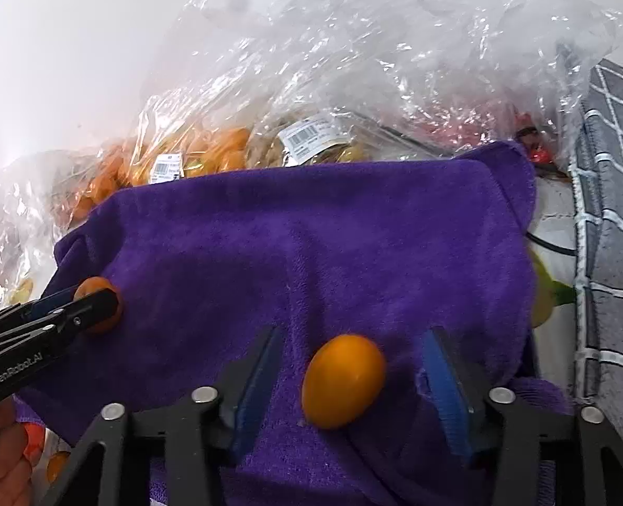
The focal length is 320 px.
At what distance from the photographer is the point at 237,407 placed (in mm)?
73

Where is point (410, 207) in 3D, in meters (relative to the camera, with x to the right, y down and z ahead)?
(0.062, -0.029, 0.195)

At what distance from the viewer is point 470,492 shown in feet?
0.29

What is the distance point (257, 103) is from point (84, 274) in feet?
0.76

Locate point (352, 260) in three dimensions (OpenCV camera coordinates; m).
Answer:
(0.025, 0.005, 0.192)

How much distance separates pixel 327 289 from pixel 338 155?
4.66 inches

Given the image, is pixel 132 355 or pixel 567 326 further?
pixel 132 355

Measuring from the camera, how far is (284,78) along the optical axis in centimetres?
27.8

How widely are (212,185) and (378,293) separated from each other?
0.15 meters

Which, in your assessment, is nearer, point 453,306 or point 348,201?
point 453,306

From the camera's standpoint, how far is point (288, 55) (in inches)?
10.64

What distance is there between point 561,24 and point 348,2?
17.9cm

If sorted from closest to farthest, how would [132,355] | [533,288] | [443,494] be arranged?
[443,494] → [533,288] → [132,355]

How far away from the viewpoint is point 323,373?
0.395 feet

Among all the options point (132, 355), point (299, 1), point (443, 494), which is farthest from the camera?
point (299, 1)

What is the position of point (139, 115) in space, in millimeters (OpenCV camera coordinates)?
(-216, -164, 329)

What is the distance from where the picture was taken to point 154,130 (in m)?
0.32

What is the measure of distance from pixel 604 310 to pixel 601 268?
2.6 cm

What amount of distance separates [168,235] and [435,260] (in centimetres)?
21.1

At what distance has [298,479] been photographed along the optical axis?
114 millimetres

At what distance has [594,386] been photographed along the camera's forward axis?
0.09 meters

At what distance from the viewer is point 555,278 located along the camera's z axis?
0.499 ft
